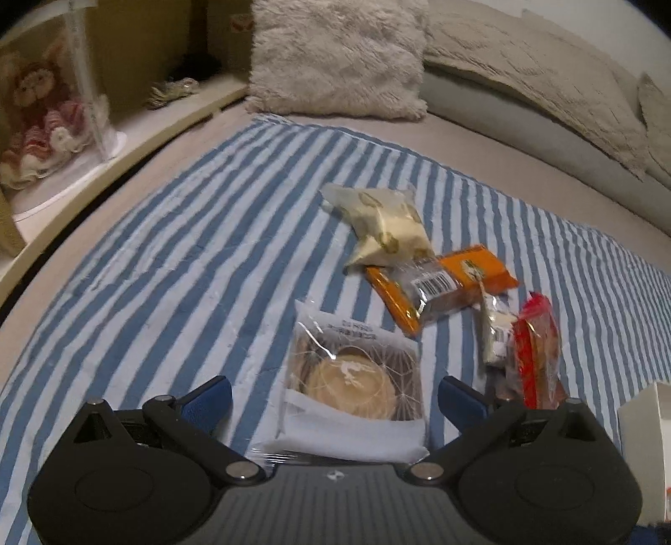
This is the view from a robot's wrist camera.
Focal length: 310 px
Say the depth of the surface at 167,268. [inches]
7.6 in.
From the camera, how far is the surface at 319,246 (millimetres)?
242 mm.
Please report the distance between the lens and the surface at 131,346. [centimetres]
15.3 cm.
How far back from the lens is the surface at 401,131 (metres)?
0.482 m.
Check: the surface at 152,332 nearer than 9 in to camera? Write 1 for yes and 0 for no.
1
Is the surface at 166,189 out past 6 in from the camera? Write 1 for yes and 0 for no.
1
